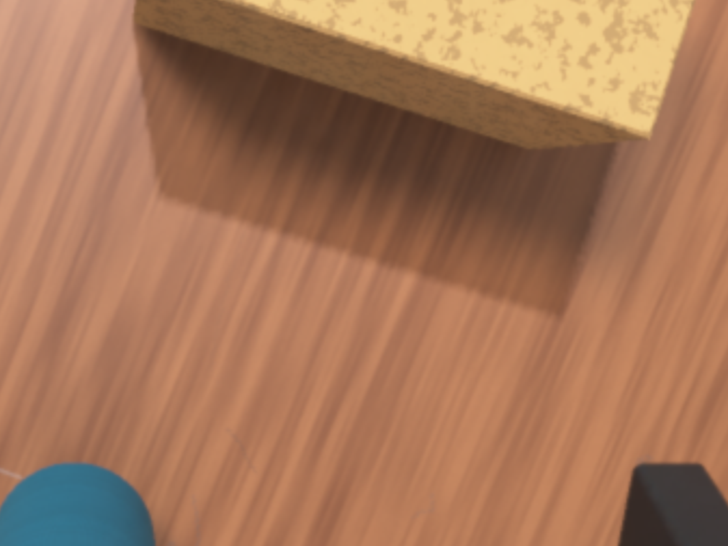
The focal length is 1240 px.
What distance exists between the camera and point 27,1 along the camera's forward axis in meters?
0.268

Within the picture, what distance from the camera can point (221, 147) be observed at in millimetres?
279

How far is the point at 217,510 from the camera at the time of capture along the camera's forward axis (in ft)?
0.934

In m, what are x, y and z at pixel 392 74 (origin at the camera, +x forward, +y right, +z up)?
(0.241, 0.005, 0.038)

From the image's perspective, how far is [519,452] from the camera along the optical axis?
298mm

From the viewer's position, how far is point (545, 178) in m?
0.295

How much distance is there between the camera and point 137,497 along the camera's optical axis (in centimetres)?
27.5

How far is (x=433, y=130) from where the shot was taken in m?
0.289

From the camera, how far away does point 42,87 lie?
270mm

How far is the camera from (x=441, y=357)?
0.293 meters
